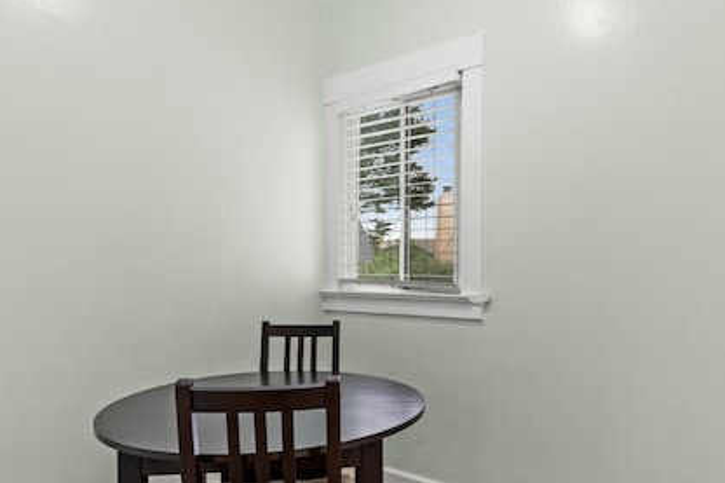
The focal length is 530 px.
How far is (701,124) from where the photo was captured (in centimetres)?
191

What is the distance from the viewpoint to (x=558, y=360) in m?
2.21

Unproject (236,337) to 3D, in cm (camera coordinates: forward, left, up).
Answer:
(265, 62, -48)

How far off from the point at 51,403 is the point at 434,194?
1897mm

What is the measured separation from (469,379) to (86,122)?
198 centimetres

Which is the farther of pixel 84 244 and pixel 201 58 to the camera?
pixel 201 58

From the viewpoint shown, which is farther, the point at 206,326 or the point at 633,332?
the point at 206,326

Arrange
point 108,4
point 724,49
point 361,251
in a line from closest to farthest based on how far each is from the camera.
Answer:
point 724,49, point 108,4, point 361,251

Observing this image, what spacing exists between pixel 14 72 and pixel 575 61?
7.07 ft

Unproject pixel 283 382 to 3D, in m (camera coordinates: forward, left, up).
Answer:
(2.04, 0.30, -0.55)

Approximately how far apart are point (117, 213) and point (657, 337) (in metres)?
2.22

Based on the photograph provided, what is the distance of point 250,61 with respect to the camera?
9.20 ft

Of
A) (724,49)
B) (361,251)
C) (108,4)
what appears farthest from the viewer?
(361,251)

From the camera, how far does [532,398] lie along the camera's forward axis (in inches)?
89.8

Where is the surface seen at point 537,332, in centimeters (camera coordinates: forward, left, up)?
(228, -78, -40)

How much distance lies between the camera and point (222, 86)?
2.67 m

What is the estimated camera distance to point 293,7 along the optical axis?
3.05m

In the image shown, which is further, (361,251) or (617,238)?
(361,251)

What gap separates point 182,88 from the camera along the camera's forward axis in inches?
98.4

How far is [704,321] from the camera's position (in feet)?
6.14

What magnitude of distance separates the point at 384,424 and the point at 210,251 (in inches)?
55.0

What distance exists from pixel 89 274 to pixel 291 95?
1.46 m

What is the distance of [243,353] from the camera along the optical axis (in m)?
2.67
